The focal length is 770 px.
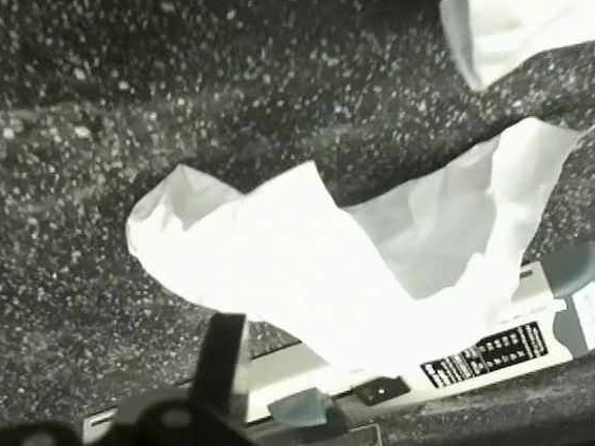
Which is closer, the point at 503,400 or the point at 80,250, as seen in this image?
the point at 80,250

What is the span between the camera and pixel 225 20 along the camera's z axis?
24.3cm

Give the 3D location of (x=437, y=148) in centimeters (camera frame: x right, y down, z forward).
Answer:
(5.5, -3.0, 30.4)

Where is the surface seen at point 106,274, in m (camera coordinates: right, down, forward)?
(-0.084, 0.023, 0.340)

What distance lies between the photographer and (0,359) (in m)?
0.381

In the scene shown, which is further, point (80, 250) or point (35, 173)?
point (80, 250)

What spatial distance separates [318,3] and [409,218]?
0.097m

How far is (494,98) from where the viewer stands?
28.8cm

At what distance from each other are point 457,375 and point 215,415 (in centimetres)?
32.6

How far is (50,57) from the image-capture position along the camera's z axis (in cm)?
24.6

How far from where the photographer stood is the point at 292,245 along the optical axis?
0.229 m

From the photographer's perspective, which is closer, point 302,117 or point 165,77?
point 165,77

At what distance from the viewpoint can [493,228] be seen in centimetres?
27.4

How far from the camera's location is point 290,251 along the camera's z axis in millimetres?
231

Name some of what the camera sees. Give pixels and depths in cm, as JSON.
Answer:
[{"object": "stapler", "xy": [538, 345], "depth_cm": 40.2}]

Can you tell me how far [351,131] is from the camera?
29.0cm

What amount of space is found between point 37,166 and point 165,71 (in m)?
0.064

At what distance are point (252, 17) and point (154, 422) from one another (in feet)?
0.529
